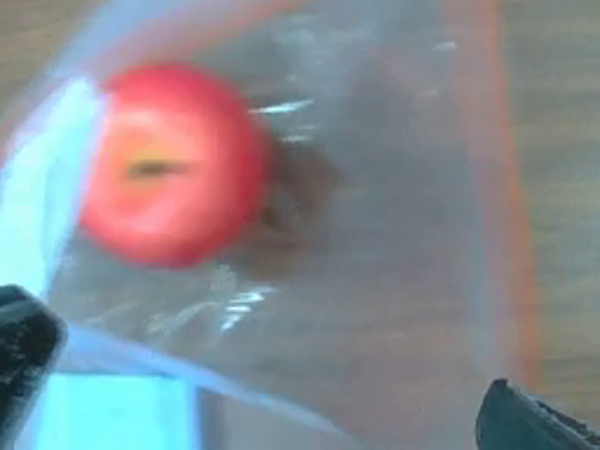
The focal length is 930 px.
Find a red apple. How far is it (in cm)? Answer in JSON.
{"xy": [179, 181], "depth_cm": 34.1}
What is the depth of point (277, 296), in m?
0.394
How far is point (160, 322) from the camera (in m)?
0.414
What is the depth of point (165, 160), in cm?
34.1
